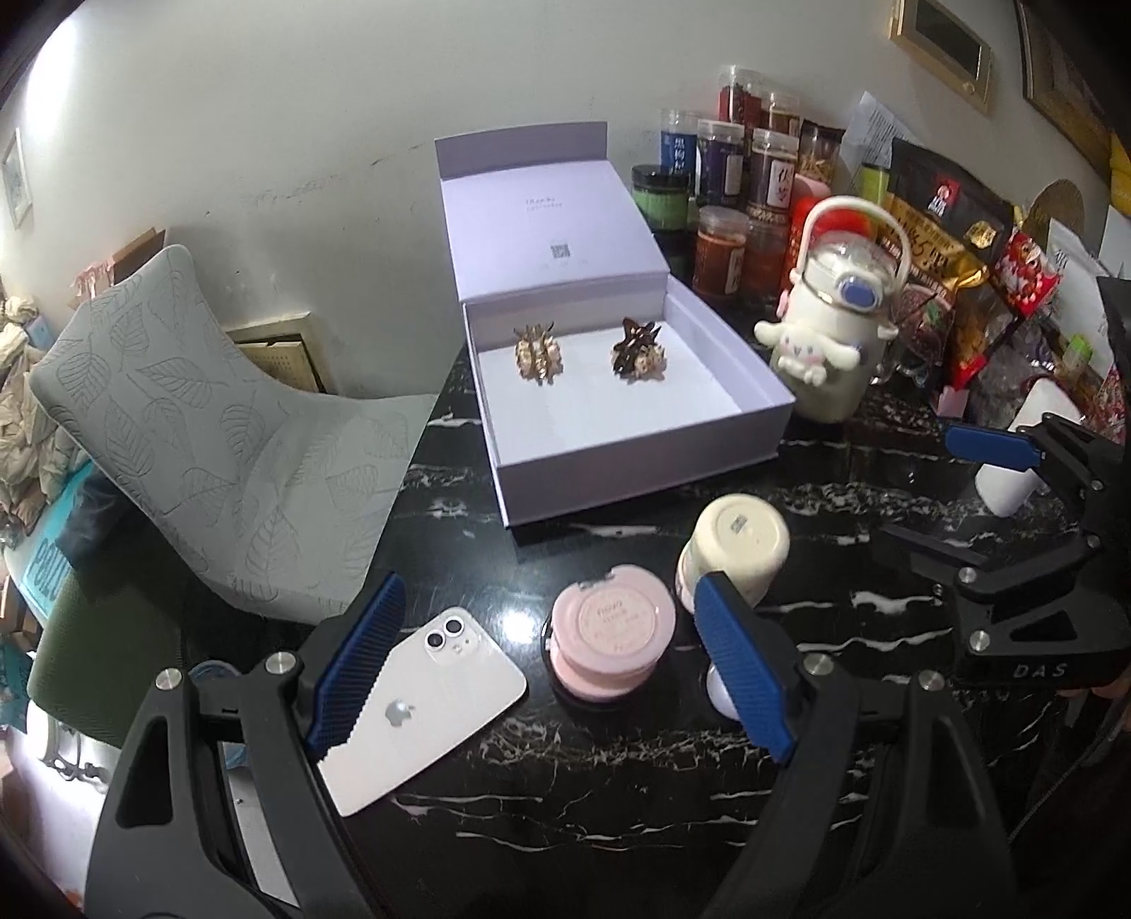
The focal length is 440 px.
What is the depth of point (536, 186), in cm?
45.8
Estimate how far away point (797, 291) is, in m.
0.302
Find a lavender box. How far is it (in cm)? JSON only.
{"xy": [548, 237], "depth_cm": 42.9}
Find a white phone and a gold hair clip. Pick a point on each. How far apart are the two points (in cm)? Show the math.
White phone: at (445, 681), depth ≈ 21.5 cm
Gold hair clip: at (536, 352), depth ≈ 39.7 cm
Offset across the image ≈ 22.6 cm
Depth offset = 39.7 − 21.5 = 18.2 cm
Straight-line distance = √(offset across the image² + depth offset²) = √(22.6² + 18.2²) = 29.0 cm
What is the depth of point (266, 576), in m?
0.559
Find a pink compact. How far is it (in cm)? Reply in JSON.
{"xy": [610, 626], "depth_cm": 17.9}
